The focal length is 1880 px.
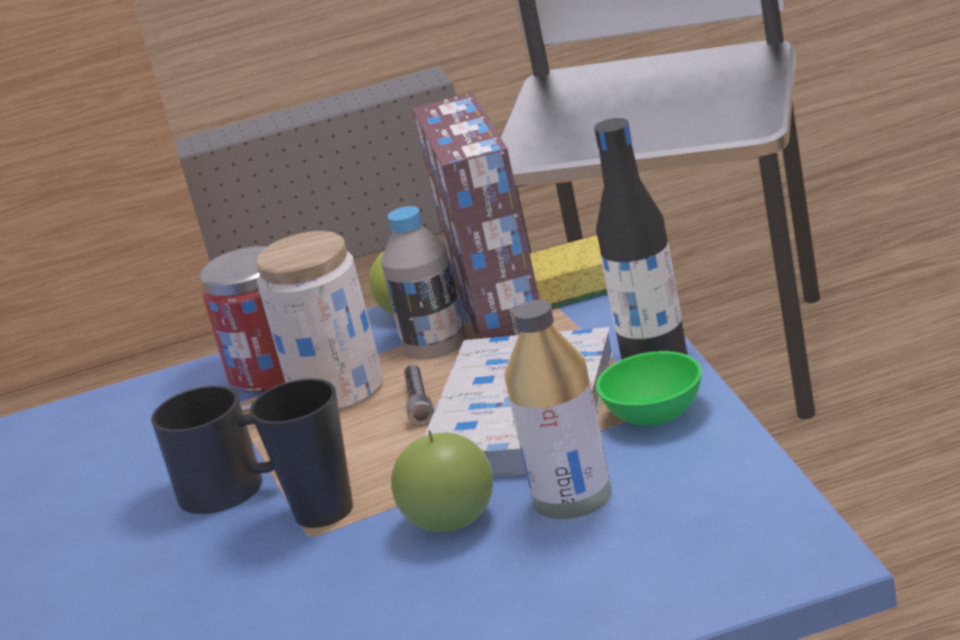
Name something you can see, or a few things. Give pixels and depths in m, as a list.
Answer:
- box (477, 212): 1.714 m
- jar (319, 314): 1.691 m

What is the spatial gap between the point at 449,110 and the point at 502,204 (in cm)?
14.7

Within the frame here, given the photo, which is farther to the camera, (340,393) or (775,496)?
(340,393)

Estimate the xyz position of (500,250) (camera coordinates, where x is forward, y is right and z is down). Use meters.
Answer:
(1.734, 0.019, -0.064)

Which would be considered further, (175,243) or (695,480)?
(175,243)

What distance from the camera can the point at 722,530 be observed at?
4.719 ft

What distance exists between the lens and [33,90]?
3292mm

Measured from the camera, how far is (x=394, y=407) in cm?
172.3

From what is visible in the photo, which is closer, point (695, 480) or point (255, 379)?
point (695, 480)

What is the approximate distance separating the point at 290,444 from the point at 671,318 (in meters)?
0.364

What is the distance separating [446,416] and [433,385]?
0.377 feet

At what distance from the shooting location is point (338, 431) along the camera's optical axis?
5.051 feet

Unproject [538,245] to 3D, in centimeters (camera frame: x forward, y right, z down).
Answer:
(360.6, 11.2, -14.3)

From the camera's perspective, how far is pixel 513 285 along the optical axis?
1.750 metres

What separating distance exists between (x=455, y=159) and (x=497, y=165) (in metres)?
0.039

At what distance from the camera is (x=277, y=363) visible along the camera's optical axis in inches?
70.45

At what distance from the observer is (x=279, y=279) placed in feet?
5.520

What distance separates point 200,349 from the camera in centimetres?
350.0
